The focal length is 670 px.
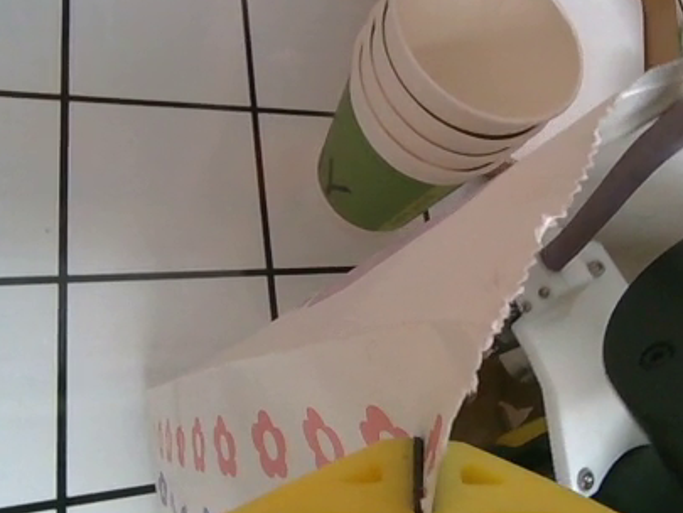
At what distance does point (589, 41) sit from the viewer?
0.47m

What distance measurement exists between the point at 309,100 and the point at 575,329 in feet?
0.87

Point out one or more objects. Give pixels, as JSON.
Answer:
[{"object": "single white paper bag", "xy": [383, 346]}]

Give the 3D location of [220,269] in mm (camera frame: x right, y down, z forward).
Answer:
(-62, 6, 357)

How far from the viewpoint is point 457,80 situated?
33.3 centimetres

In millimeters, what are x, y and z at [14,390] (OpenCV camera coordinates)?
(-143, 59, 311)

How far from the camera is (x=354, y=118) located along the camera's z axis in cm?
30.1

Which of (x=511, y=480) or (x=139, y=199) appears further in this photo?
(x=139, y=199)

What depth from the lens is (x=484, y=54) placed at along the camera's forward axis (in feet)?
1.02

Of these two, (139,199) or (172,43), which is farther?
(172,43)

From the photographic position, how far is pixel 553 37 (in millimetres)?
281

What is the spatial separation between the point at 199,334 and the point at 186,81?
0.15 meters

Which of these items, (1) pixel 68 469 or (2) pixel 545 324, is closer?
(2) pixel 545 324

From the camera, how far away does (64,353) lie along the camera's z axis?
1.054 ft

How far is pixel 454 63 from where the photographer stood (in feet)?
1.07

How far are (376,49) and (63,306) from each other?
7.45 inches

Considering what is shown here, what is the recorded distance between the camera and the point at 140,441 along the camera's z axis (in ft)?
1.04

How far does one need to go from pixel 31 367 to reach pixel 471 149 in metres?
0.22
